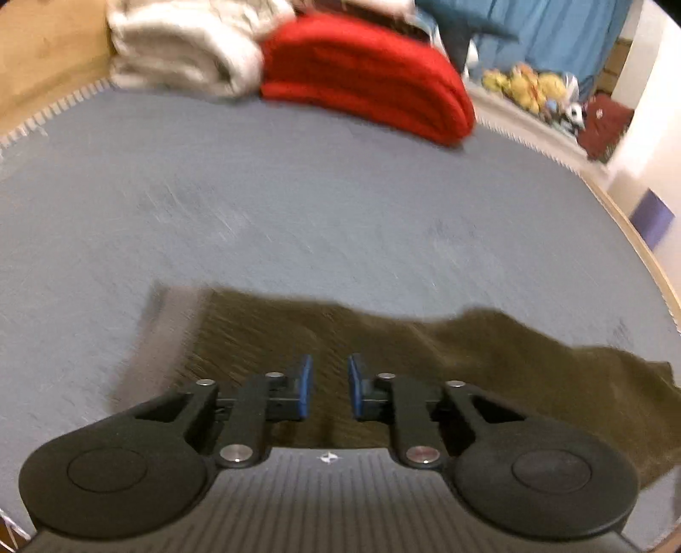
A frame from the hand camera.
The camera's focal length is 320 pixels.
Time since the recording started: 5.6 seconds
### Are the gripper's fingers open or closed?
The gripper's fingers are open.

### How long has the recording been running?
It has been running for 5.6 seconds.

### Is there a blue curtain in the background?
Yes, there is.

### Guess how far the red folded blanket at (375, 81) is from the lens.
664 millimetres

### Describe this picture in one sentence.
A two-fingered gripper with blue tips is held over a grey bed with a dark olive-brown cloth lying on it, and there are rolled or folded bedding and some soft toys at the far side.

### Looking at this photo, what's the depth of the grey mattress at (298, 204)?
449 millimetres

